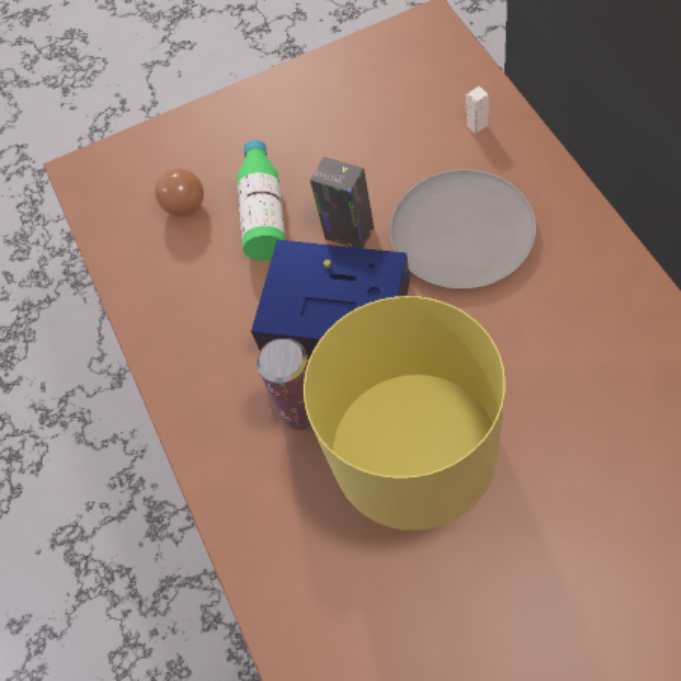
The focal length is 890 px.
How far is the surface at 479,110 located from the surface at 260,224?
about 335mm
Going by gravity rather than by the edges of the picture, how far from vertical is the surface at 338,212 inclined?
about 0°
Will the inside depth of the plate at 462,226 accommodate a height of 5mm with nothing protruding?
yes
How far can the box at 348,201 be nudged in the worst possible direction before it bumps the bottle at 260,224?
about 48mm
